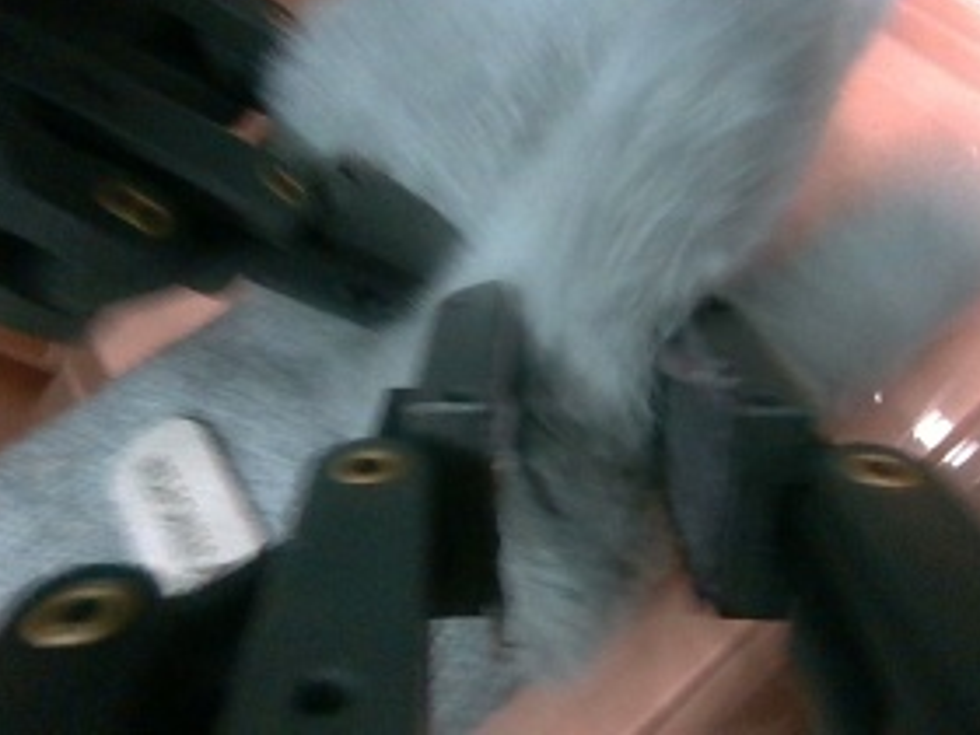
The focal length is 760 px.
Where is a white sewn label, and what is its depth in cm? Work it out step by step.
Pixel: (190, 530)
Edge pixels: (127, 531), (236, 476)
Apparent size = √((236 - 127)² + (531 - 476)²) = 122 px
True size ≈ 1.5 cm
Distance = focal length × true size / apparent size = 760 × 1.5 / 122 = 9.3 cm
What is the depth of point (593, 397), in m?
0.099
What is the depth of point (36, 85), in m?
0.085
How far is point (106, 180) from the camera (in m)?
0.091
